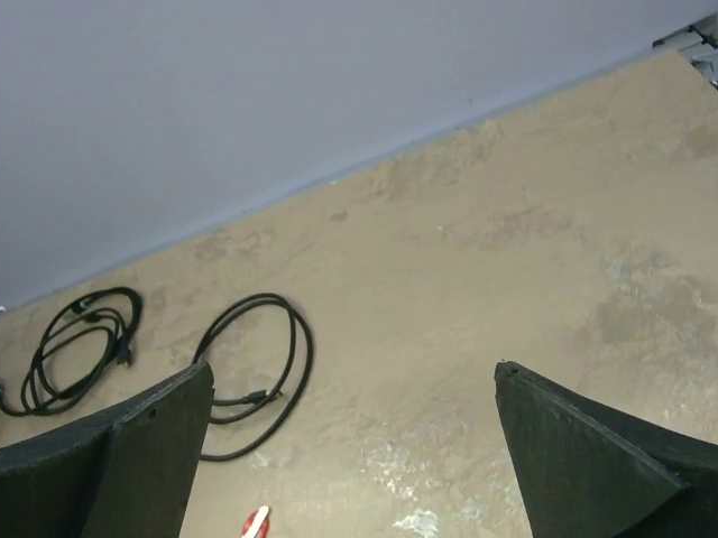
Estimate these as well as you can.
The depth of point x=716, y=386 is 13 inches.
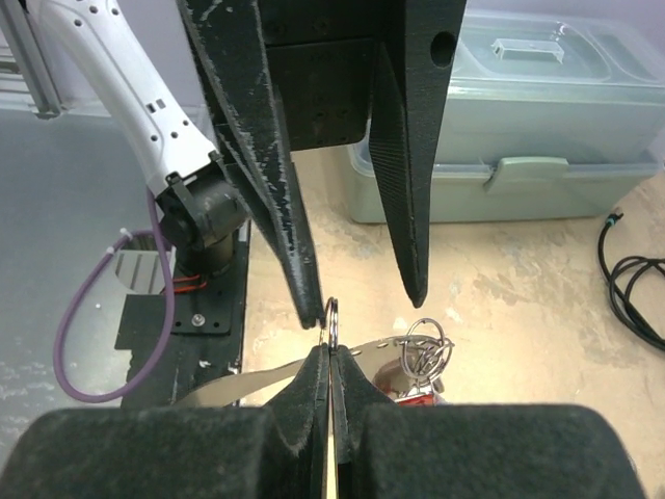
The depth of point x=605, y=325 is 22 inches.
